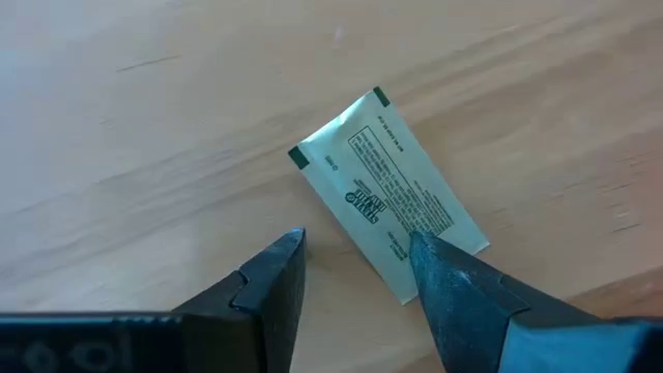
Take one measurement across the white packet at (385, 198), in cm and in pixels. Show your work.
Physical size ≈ 3.5 cm
Opposite edges: (345, 229), (432, 165)
Size in pixels = √((432 − 345)² + (229 − 165)²) = 108 px
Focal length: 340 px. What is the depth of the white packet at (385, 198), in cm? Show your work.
Depth = focal length × physical size ÷ size in pixels = 340 × 3.5 ÷ 108 = 11.0 cm
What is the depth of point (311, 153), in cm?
10.3
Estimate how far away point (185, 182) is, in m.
0.110
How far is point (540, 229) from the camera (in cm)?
10.8
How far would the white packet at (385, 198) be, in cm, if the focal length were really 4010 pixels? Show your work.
Depth = focal length × physical size ÷ size in pixels = 4010 × 3.5 ÷ 108 = 130.0 cm
